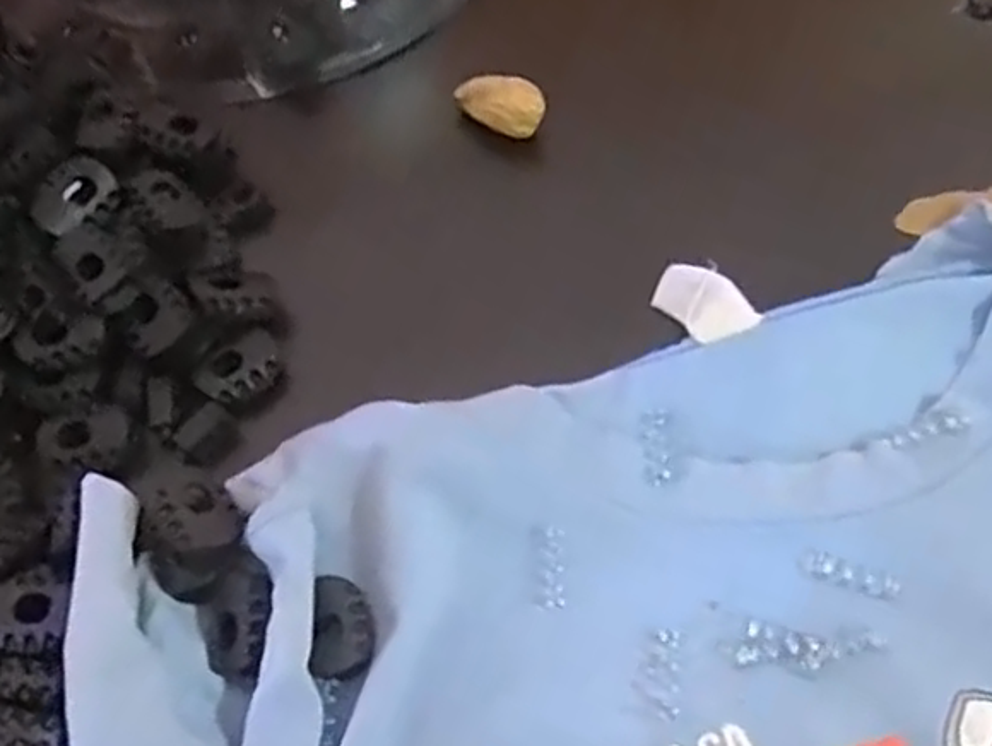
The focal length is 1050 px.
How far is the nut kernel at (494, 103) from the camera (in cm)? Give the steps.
Opposite edges: (457, 104), (546, 104)
Physical span ~ 2.5 cm
Span in the image = 546 - 457 = 89 px
Depth = focal length * physical span / span in the image = 1050 * 2.5 / 89 = 29.5 cm
